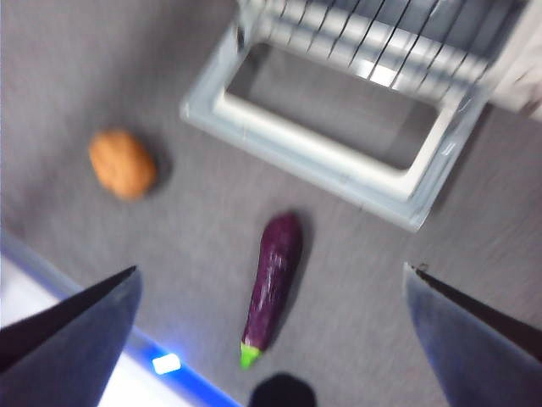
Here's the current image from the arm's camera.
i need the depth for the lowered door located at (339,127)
~44.3 centimeters

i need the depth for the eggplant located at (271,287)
~39.3 centimeters

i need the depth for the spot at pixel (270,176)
~45.0 centimeters

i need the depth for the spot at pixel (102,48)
~53.2 centimeters

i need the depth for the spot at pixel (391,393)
~38.0 centimeters

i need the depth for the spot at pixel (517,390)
~8.0 centimeters

